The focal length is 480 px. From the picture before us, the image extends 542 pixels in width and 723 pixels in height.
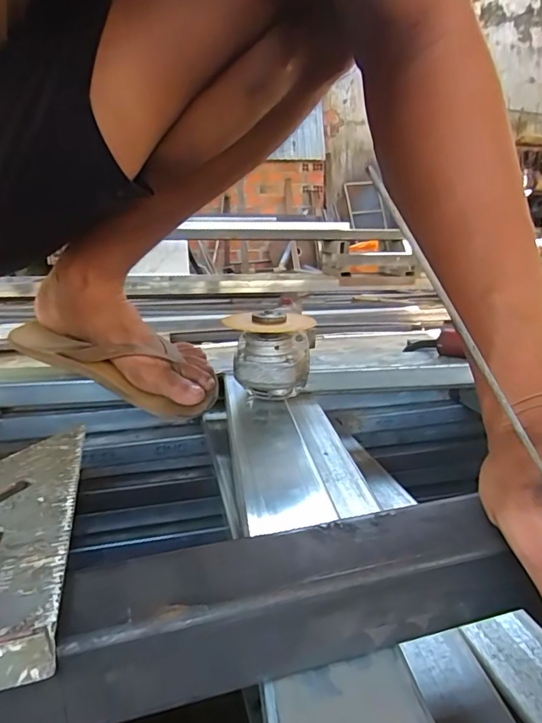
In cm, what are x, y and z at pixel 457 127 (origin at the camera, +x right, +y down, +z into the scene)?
(10.5, -13.2, 26.9)

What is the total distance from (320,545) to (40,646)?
0.11 m

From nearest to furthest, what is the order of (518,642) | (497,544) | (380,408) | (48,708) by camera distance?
(48,708), (497,544), (518,642), (380,408)

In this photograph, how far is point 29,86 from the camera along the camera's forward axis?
343 mm

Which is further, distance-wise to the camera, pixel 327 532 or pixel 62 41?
pixel 62 41

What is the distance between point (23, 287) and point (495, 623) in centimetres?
232.4

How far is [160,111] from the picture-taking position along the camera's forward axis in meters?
0.36

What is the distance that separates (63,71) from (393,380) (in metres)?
0.46

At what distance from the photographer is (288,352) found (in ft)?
1.38

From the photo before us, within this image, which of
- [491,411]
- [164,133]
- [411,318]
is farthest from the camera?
[411,318]

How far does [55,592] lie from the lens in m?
0.18

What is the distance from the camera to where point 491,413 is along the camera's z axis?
253 millimetres

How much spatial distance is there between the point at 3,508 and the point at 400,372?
464 mm

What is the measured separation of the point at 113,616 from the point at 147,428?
0.48 m

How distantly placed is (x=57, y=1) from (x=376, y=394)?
0.57m

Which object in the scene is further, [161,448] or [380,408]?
[380,408]

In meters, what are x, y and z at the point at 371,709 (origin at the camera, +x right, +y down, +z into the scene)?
(0.037, 0.128, 0.181)

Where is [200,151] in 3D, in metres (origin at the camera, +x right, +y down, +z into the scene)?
(-0.057, -0.171, 0.389)

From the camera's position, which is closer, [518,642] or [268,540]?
[268,540]

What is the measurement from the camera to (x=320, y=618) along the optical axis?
18.7 cm

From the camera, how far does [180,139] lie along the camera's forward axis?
38.0cm

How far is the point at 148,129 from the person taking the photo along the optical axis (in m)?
0.36

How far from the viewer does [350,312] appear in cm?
252.4
